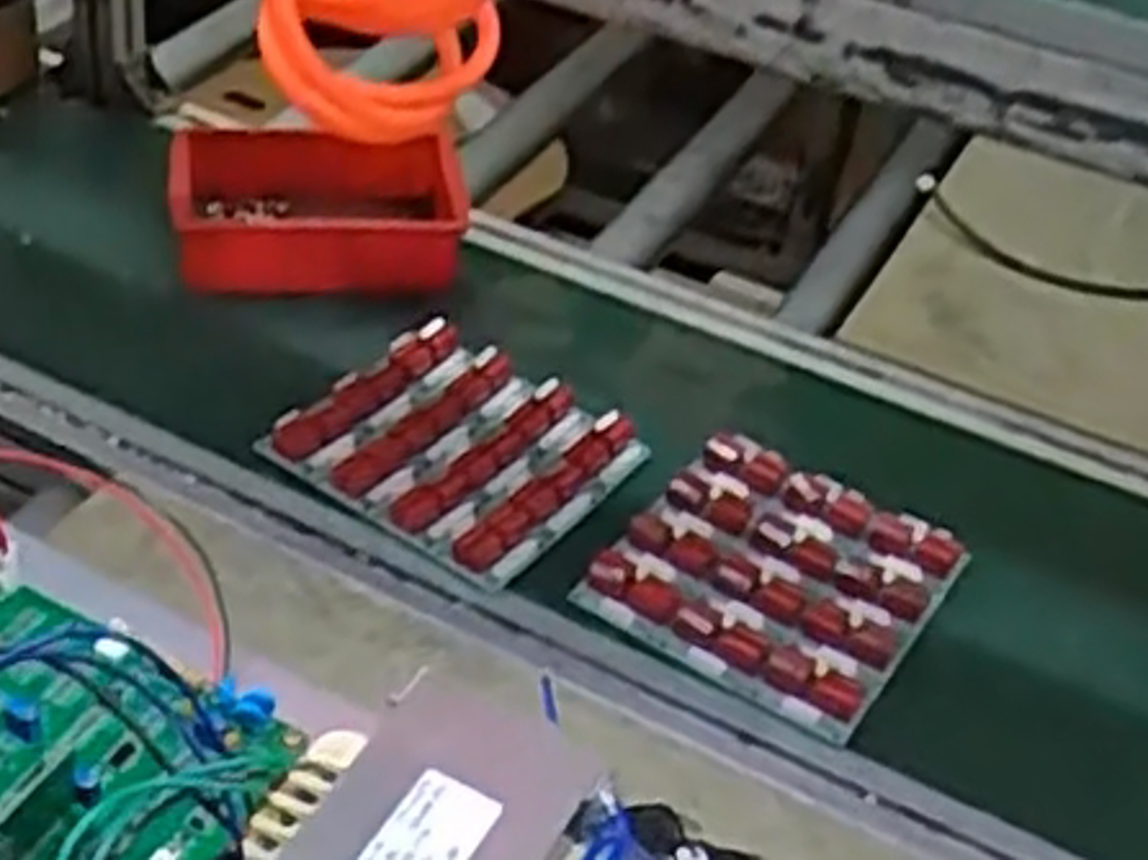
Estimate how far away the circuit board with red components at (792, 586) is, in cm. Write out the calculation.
Endpoints: (637, 511), (905, 656)
Physical size ≈ 17.5 cm
Size in the image = √((905 - 637)² + (656 - 511)²) = 305 px
Focal length ≈ 1600 px
Depth = focal length × physical size / size in the image = 1600 × 17.5 / 305 = 91.8 cm
